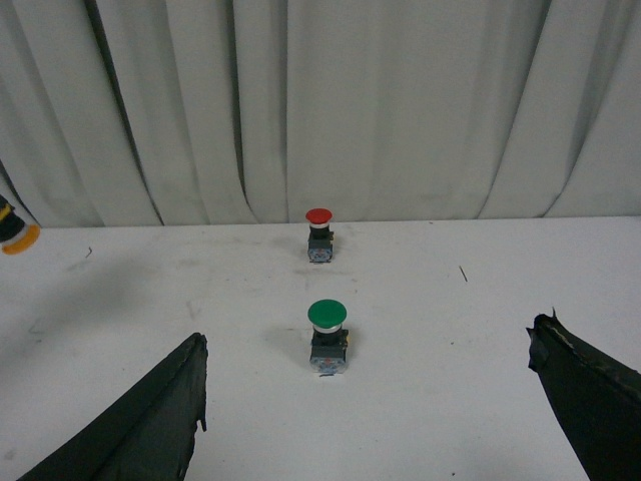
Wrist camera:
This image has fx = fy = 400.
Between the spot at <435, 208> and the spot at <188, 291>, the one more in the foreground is the spot at <188, 291>.
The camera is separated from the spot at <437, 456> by 34.2 cm.
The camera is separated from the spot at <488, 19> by 51.9 cm.
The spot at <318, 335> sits 39.8 cm from the camera.
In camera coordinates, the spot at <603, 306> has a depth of 50.3 cm.
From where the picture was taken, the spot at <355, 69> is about 55.6 cm away.
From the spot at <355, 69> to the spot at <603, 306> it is 45.3 cm.
